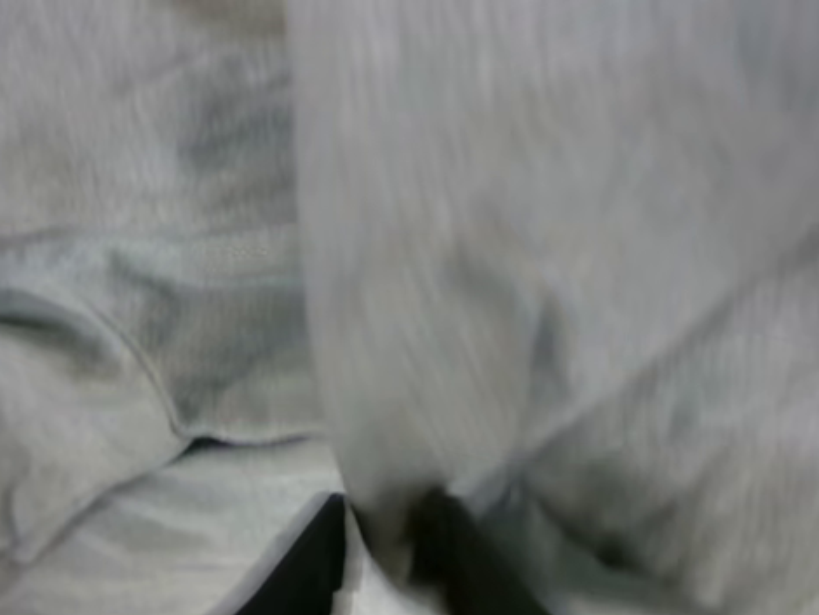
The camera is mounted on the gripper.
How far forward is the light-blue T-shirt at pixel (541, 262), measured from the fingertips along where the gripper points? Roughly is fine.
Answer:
6 cm
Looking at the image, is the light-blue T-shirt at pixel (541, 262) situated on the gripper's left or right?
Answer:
Right
